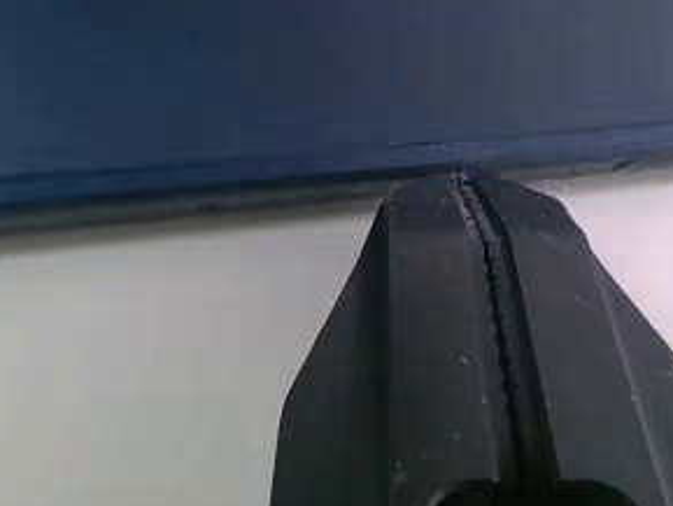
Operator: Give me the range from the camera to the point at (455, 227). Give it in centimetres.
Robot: 7.8cm
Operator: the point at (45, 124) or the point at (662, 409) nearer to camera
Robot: The point at (662, 409)
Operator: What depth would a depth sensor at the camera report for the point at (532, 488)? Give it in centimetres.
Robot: 5.9cm
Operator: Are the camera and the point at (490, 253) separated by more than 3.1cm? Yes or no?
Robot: Yes
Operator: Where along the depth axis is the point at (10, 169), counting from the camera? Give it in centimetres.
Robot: 10.1cm
